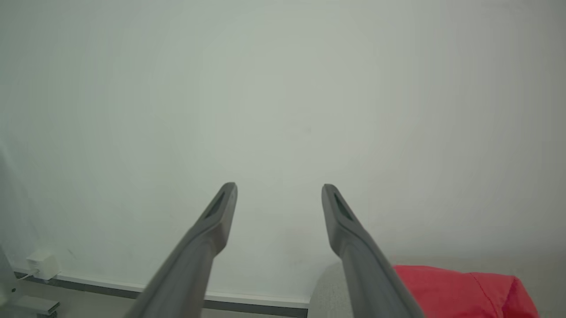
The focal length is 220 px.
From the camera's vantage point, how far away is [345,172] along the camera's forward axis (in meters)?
0.529

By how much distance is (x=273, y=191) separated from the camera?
573 millimetres

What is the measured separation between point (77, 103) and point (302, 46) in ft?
2.067

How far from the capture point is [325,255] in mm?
608

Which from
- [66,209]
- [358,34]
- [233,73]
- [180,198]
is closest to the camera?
[358,34]

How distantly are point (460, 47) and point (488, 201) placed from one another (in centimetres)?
34.9

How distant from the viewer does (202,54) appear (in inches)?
19.65

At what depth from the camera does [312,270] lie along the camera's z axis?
0.630 meters

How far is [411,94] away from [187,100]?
1.682ft

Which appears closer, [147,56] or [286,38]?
[286,38]

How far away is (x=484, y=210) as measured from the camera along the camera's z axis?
0.502 metres

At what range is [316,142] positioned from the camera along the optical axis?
1.702 ft

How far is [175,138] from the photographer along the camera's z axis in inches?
22.52

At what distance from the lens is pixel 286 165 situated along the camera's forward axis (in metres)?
0.547

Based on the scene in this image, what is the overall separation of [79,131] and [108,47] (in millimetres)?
260

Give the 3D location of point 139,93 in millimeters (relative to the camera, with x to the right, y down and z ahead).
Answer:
(-366, -213, 551)

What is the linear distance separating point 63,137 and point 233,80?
0.562 metres

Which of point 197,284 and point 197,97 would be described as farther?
point 197,97

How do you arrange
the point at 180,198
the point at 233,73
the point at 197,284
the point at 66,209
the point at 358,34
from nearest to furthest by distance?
the point at 197,284
the point at 358,34
the point at 233,73
the point at 180,198
the point at 66,209

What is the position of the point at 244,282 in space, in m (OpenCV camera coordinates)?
(-0.121, 0.330, 0.681)

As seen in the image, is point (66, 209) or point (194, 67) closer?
point (194, 67)

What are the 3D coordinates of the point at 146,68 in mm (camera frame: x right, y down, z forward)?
(-336, -268, 528)

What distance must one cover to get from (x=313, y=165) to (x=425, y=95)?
280mm
